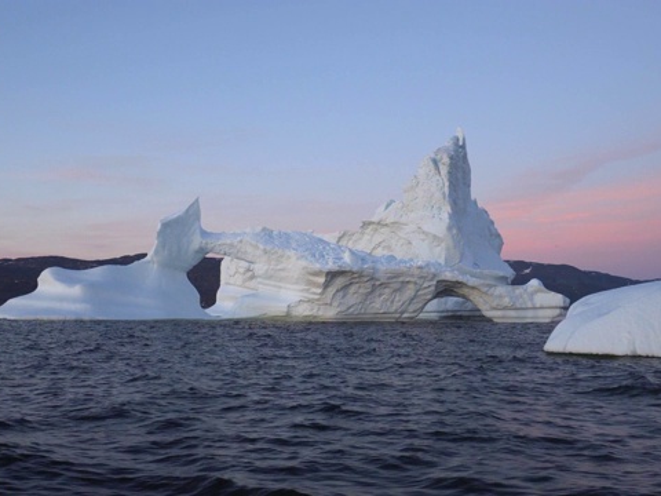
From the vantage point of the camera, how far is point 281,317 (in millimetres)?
38141

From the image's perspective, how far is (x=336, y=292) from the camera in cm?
3512

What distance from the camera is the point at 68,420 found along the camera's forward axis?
8.33m

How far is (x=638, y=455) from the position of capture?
20.8 feet

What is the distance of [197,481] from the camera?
5.61 m

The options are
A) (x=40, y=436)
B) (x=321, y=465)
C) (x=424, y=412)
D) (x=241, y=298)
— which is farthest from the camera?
(x=241, y=298)

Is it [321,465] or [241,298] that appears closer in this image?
[321,465]

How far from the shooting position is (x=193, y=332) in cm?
2713

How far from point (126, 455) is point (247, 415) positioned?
236cm

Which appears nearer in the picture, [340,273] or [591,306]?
[591,306]

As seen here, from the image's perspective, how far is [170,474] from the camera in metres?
5.82

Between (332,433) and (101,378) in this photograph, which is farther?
(101,378)

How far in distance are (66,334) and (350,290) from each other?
13907 millimetres

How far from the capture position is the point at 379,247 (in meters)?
46.2

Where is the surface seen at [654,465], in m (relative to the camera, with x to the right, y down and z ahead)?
(2.79, 1.87, 5.98)

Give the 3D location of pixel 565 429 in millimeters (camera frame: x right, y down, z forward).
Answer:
(2581, 1992, 7649)

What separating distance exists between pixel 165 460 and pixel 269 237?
29.6 m

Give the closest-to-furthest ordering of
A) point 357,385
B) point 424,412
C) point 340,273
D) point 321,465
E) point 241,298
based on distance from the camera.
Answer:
point 321,465 < point 424,412 < point 357,385 < point 340,273 < point 241,298

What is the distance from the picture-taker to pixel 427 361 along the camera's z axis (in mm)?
15823

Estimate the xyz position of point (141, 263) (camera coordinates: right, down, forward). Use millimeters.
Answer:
(-10210, 859, 37655)

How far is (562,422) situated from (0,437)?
6186 millimetres

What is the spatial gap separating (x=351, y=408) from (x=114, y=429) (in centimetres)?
303

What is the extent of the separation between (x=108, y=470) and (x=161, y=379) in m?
6.58
